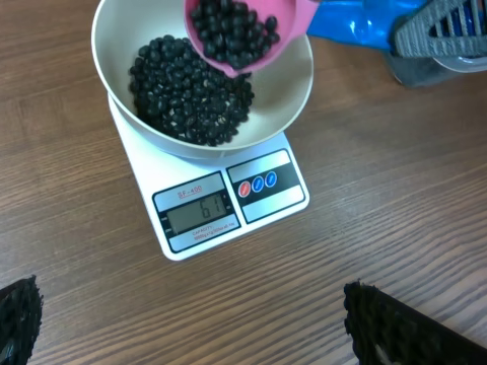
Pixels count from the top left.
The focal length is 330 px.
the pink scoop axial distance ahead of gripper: 14.5 centimetres
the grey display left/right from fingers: right: 0.4 centimetres
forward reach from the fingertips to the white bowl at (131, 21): 22.9 centimetres
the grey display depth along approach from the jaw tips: 18.3 centimetres
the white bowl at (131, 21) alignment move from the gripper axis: left: 5.7 centimetres, then up: 7.3 centimetres
